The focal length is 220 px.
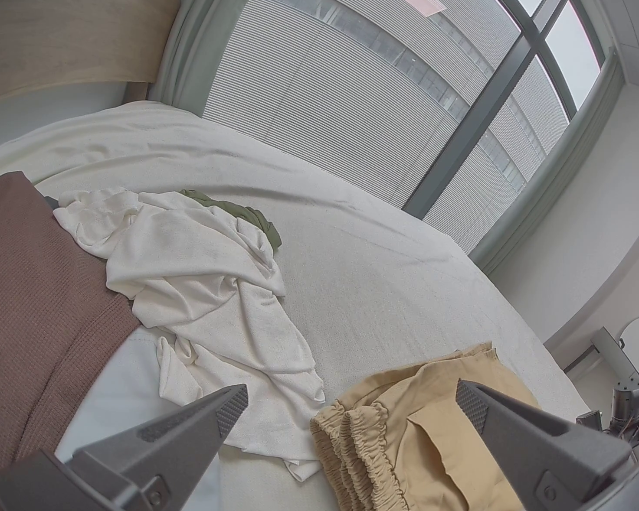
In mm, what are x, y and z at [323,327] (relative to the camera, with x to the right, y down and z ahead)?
(4, 87, 265)

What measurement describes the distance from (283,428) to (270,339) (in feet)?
0.241

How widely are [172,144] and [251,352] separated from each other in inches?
21.82

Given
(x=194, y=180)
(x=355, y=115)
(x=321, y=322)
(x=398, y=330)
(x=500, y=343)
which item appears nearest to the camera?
(x=321, y=322)

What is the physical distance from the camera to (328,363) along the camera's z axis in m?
0.223

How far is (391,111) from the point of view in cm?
107.1

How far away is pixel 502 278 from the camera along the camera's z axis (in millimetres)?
1548

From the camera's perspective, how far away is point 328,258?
39.3cm

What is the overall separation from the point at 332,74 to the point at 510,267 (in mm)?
1944

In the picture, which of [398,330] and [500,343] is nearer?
[398,330]

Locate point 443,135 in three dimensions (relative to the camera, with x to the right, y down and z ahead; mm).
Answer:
(746, -771, 1182)

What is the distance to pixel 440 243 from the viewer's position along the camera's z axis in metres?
1.047

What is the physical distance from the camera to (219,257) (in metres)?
0.202

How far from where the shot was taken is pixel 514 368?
377 mm

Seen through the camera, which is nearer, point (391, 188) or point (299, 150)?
point (299, 150)

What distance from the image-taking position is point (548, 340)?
43.56 inches

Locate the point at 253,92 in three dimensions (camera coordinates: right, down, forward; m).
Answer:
(-0.323, -0.765, 0.923)

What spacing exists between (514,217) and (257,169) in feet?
5.788

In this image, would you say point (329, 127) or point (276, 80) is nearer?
point (276, 80)

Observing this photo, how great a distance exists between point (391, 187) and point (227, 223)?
125.9cm

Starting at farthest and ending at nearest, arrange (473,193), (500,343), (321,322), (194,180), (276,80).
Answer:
(473,193)
(276,80)
(500,343)
(194,180)
(321,322)

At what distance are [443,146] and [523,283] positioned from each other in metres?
1.292

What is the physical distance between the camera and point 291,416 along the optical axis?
154 mm
